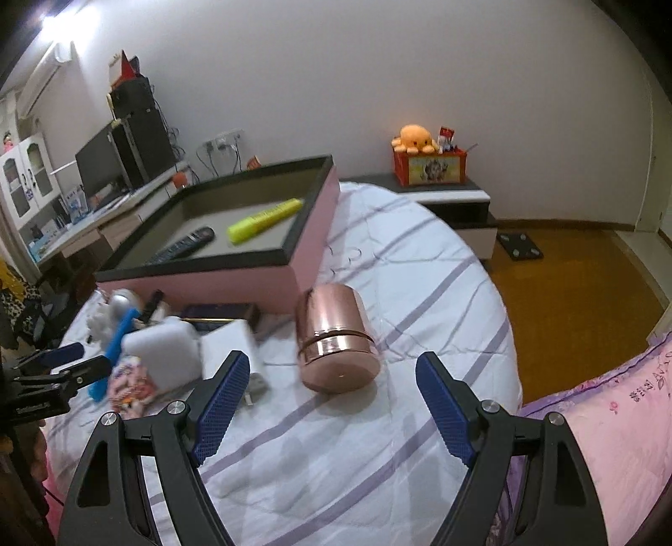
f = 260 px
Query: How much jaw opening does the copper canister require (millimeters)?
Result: 39 mm.
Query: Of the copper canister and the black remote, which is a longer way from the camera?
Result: The black remote.
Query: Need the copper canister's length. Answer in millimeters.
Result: 63 mm.
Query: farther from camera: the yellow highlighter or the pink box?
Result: The yellow highlighter.
